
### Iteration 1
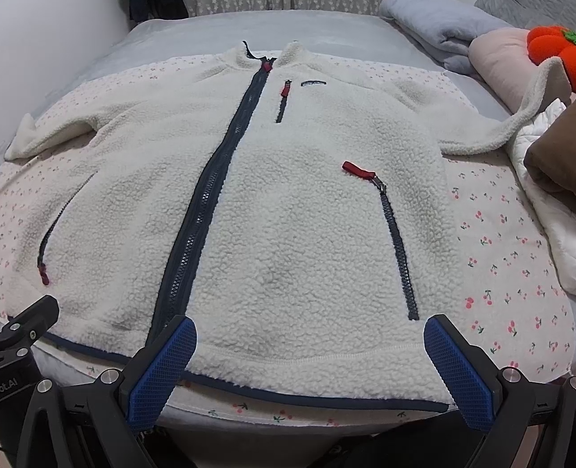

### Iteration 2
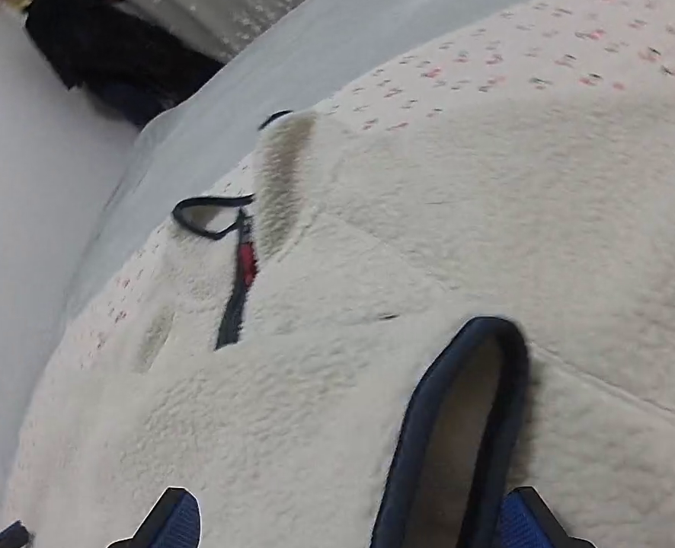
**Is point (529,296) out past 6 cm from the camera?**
yes

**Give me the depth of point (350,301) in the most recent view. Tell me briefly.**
19.8 cm or so.

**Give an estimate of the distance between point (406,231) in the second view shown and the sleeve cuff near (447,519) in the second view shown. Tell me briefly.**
Looks like 12.0 cm.

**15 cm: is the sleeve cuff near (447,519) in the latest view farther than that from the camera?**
no

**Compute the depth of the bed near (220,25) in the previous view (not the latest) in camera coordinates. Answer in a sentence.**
The bed near (220,25) in the previous view (not the latest) sits about 89.5 cm away.

